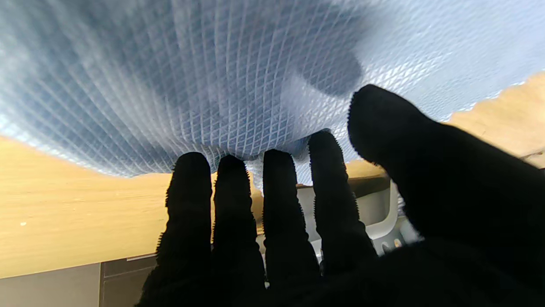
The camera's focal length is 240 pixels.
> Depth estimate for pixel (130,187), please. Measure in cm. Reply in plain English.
16.2 centimeters or so.
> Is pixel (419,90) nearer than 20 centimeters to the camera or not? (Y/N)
Y.
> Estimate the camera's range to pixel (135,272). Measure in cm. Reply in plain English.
Close to 56.4 centimeters.
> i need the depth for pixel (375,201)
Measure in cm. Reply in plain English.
30.0 centimeters or so.
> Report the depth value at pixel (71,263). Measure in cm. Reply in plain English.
Somewhere near 33.5 centimeters.
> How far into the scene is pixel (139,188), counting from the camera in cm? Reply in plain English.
Approximately 16.7 centimeters.
